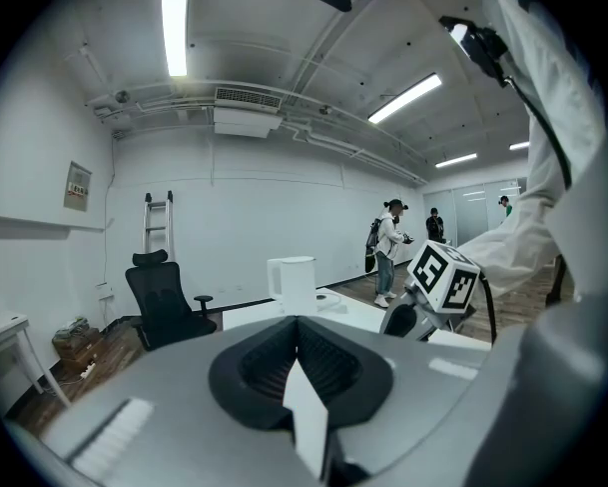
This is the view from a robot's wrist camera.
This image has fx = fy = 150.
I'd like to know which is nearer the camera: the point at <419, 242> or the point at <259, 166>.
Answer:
The point at <259, 166>
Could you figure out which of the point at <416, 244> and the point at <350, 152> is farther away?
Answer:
The point at <416, 244>
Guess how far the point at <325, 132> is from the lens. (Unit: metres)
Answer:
2.37 meters
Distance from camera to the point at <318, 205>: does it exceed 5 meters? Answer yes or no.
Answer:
No
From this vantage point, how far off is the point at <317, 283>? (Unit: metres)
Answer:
2.67 meters
